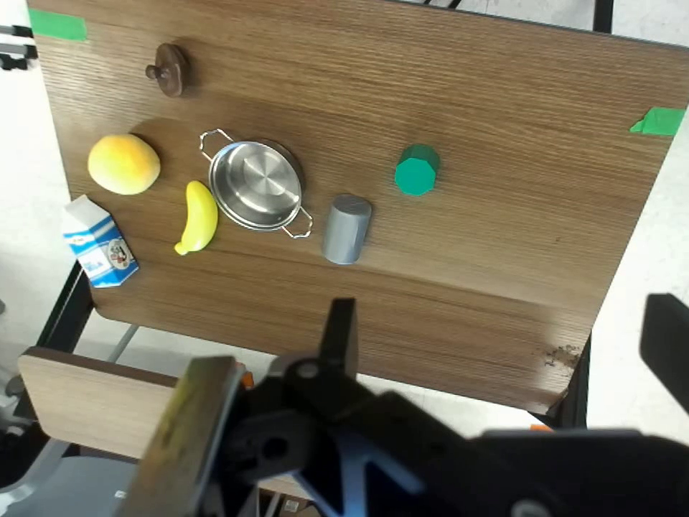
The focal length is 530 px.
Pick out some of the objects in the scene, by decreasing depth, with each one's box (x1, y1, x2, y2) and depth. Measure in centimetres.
- blue white milk carton: [62, 195, 139, 287], 60.0 cm
- yellow banana: [174, 181, 218, 256], 58.1 cm
- silver metal pot: [200, 129, 313, 239], 56.5 cm
- yellow orange fruit: [88, 134, 161, 195], 54.4 cm
- gray cylinder: [322, 195, 372, 265], 52.0 cm
- brown wooden knob: [145, 44, 189, 97], 49.5 cm
- green octagonal block: [395, 144, 440, 196], 48.6 cm

